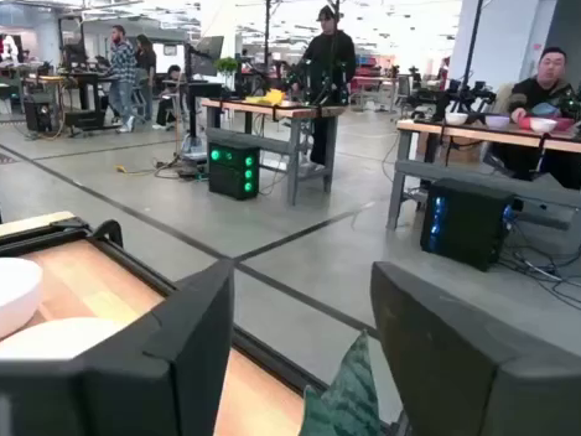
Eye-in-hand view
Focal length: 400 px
[request] Along the viewing direction, how far away is point x=317, y=245?
[reply] Around 9.4 feet.
[request] Looking at this photo, what's the depth of point x=32, y=30?
[reply] Around 16.8 feet.
[request] Is point x=103, y=73 nearer to the point the photo was taken from than point x=265, y=275? Write 1 for yes and 0 for no.
[reply] 0
[request] How much larger is the depth of point x=332, y=144 than that of point x=273, y=104?
[reply] Around 1.9 feet.
